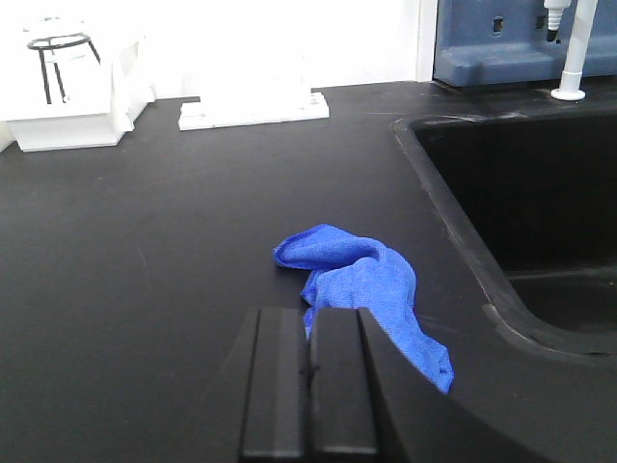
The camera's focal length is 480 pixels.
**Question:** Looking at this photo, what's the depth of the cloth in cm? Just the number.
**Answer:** 28.9

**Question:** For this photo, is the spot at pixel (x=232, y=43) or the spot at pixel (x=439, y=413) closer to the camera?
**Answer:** spot at pixel (x=439, y=413)

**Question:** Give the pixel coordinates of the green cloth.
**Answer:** not in view

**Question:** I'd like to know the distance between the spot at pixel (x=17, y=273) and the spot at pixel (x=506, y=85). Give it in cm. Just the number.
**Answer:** 69.2

